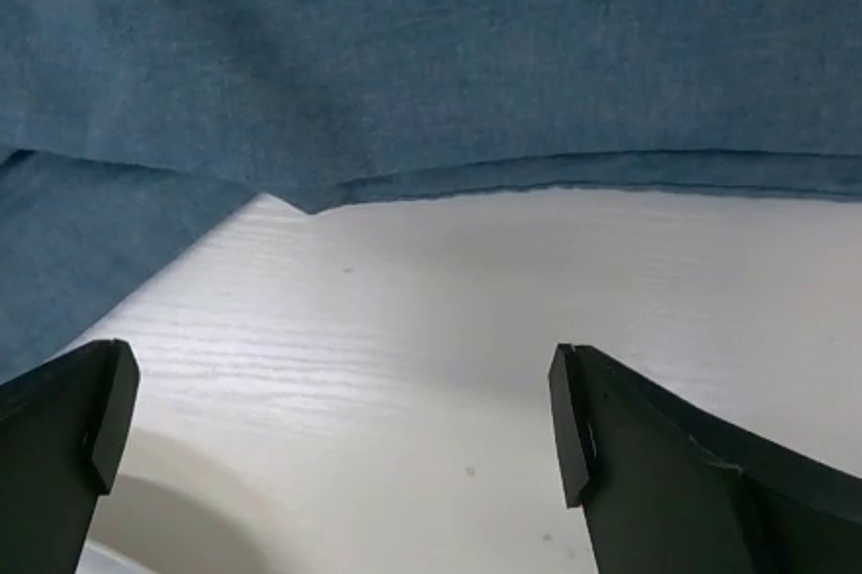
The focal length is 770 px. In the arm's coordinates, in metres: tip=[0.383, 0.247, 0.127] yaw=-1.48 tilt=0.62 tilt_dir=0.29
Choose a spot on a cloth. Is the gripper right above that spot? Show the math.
Cloth: pixel (63, 28)
Spot straight below the gripper: (400, 236)
Offset right in the picture ~ -0.088 m
Offset up in the picture ~ 0.065 m
Picture right, in the arm's axes = (cos(yaw), sin(yaw)) = (cos(-1.48), sin(-1.48)) = (0.091, -0.996)
Picture up, in the arm's axes = (-sin(yaw), cos(yaw)) = (0.996, 0.091)
Move = offset right * picture right + offset up * picture up = -0.088 * (0.091, -0.996) + 0.065 * (0.996, 0.091) = (0.057, 0.094) m
New position = tip + move = (0.383, 0.247) + (0.057, 0.094) = (0.440, 0.341) m
Length of the move = sqrt(0.057**2 + 0.094**2) = 0.110 m
Lined up (within 0.02 m)? 0.110 >= 0.02, so no
